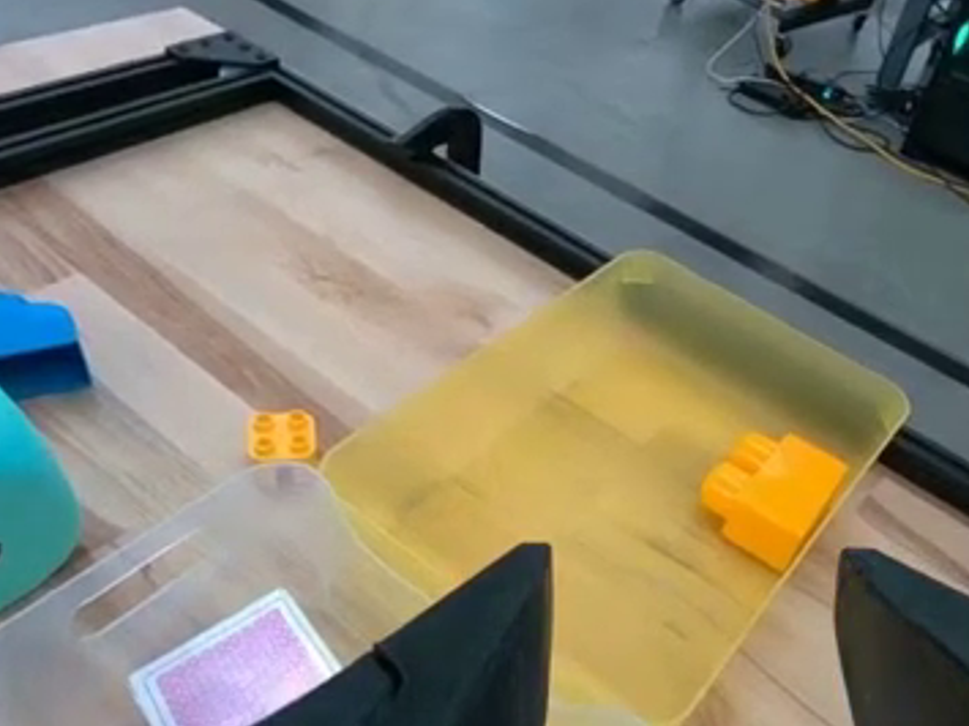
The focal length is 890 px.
Is the left half of the image free of the orange brick at column 768, row 489? Format: JSON

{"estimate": "yes"}

If this photo were cut into a left photo and a right photo, which one, right or left, would the orange brick at column 768, row 489 mostly fit into? Format: JSON

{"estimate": "right"}

